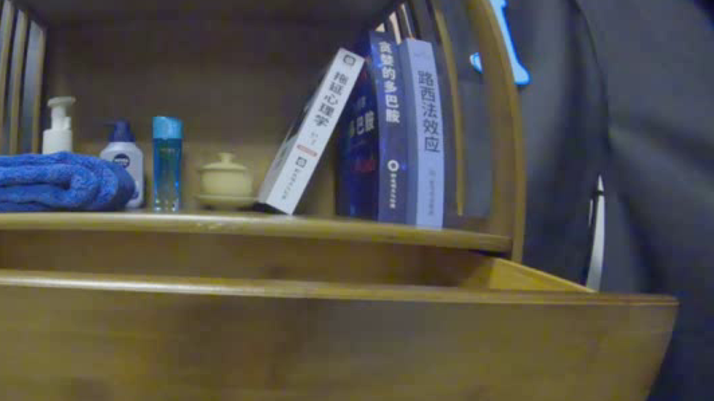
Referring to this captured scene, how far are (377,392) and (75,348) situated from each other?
0.11 meters

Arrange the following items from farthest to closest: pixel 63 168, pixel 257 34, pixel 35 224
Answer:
pixel 257 34
pixel 63 168
pixel 35 224

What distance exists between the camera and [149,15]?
0.61m

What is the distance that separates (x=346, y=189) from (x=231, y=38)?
1.119 ft

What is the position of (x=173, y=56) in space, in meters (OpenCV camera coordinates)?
(-0.263, -0.278, 0.637)

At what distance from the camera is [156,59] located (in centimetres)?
62.7

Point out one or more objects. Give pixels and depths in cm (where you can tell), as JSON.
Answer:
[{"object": "white pump bottle", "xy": [59, 124], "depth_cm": 50.1}, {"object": "slim clear blue bottle", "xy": [167, 160]}, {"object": "white book", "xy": [310, 132], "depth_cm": 51.6}, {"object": "folded blue towel", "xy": [35, 180], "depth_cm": 30.3}, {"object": "small cream lidded jar", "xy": [227, 180], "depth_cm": 54.0}]

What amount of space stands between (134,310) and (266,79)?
0.62m

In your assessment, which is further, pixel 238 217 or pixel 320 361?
pixel 238 217

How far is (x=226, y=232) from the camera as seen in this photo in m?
0.31

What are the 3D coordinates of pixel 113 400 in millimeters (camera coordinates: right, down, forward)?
(-81, 79, 119)

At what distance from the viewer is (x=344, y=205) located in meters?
0.63

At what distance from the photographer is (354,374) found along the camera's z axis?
0.15 m

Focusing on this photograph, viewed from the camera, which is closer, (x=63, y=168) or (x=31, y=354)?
(x=31, y=354)

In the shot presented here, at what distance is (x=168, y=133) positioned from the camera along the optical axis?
0.53 metres

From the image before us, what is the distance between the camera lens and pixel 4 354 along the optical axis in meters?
0.11

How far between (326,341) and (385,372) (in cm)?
2.8

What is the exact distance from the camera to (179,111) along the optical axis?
63.4 centimetres
